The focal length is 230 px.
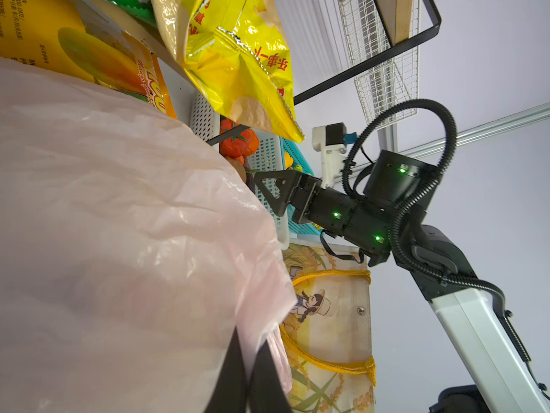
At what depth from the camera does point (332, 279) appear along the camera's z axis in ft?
1.42

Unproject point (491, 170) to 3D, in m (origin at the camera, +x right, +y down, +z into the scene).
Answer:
(0.655, -0.103, 0.785)

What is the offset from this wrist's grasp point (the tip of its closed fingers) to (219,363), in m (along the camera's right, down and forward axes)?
(-0.027, 0.050, 0.062)

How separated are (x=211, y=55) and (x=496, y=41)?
0.69 meters

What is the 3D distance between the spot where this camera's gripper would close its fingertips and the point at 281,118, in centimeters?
14.5

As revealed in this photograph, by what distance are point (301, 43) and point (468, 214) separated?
0.69m

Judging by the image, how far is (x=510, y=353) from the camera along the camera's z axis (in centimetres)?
26.5

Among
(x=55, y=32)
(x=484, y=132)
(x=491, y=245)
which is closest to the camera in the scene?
(x=55, y=32)

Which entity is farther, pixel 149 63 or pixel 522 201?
pixel 522 201

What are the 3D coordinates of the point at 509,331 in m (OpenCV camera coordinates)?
(0.247, 0.124, 0.277)

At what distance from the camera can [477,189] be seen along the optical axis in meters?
0.79

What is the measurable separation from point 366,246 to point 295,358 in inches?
7.99

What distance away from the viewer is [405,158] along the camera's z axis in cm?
29.9

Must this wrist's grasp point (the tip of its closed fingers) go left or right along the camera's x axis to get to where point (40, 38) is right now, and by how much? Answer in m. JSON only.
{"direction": "left", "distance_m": 0.196}

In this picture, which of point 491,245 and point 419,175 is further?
point 491,245

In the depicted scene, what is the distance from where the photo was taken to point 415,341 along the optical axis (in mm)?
736

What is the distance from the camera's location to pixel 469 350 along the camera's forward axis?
11.08 inches

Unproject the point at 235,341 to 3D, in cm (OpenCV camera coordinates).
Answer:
(-1.4, 4.4, 8.0)

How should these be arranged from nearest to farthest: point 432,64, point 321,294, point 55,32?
point 55,32 → point 321,294 → point 432,64

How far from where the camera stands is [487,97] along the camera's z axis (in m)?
0.70

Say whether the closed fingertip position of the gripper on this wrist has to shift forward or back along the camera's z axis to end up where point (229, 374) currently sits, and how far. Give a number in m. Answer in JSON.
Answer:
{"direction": "back", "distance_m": 0.028}

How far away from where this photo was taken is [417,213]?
0.30 metres

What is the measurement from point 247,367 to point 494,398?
341 mm

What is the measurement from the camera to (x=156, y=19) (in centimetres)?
13.3

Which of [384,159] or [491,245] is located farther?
[491,245]

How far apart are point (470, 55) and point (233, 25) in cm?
65.0

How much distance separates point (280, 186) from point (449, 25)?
49.1cm
